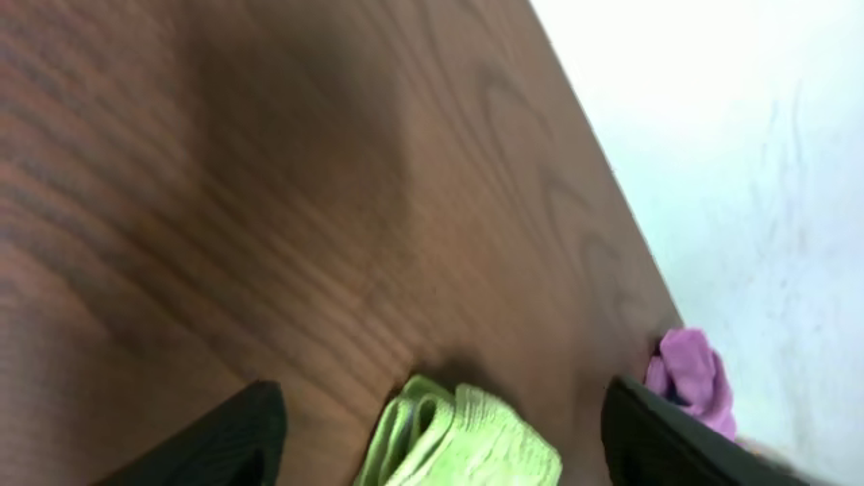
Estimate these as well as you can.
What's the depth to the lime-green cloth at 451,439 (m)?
0.233 m.
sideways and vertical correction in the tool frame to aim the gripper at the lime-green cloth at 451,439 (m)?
Right 0.009 m; down 0.123 m.
